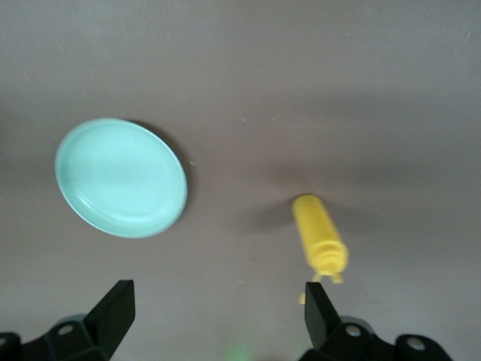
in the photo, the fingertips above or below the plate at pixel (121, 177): below
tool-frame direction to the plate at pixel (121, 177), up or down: up
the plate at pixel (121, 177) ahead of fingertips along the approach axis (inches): 12.2
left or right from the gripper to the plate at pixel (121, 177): left
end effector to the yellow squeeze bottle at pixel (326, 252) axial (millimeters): 184
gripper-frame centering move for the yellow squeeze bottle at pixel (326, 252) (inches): 4.5 right, then 1.9 down
